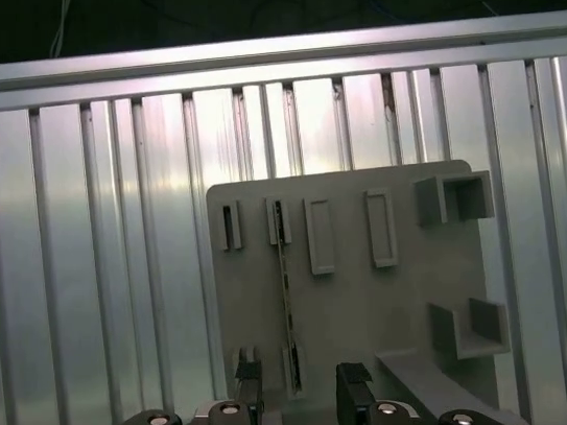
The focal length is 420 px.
please estimate depth for the grey holder plate at <379, 309>
In cm, please. Leave out the unit.
31.5
Which has the lower depth value, the spot at pixel <163, 7> or the spot at pixel <166, 64>?
spot at pixel <166, 64>
the depth at the spot at pixel <556, 24> (cm)? Leave out the unit.
34.1
